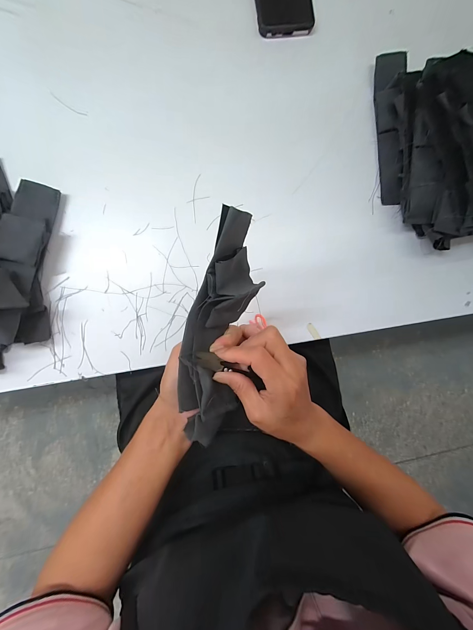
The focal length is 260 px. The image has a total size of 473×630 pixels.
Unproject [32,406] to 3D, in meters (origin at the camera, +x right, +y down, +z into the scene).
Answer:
(-0.860, 0.388, 1.089)

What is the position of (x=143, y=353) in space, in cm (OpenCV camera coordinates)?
(-12.6, 5.3, 35.1)

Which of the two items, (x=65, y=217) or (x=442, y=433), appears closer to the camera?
(x=65, y=217)

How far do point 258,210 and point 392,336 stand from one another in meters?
1.16

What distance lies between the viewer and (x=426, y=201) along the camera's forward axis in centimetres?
35.0

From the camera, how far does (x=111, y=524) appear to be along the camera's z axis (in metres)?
0.23

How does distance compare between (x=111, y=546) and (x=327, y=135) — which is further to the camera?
(x=327, y=135)

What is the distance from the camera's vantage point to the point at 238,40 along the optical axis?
0.36 m

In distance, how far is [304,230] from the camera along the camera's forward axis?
14.66 inches

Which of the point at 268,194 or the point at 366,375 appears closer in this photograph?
the point at 268,194

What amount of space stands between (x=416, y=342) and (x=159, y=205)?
135.2cm

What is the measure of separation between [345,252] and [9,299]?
0.43m

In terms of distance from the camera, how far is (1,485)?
114.3 cm

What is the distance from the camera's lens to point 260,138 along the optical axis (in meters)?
0.37

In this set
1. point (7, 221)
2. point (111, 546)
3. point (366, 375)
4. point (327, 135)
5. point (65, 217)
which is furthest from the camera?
point (366, 375)

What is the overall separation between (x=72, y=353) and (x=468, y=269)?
1.935 ft

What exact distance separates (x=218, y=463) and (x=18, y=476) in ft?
4.42

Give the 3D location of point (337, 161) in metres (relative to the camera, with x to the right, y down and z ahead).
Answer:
(0.147, -0.222, 0.374)

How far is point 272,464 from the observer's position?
1.042 feet

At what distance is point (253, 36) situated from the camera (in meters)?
0.36

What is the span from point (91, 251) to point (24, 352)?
158 mm

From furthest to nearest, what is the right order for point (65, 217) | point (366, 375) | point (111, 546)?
point (366, 375) → point (65, 217) → point (111, 546)

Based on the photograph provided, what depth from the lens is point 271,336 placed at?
21.8cm
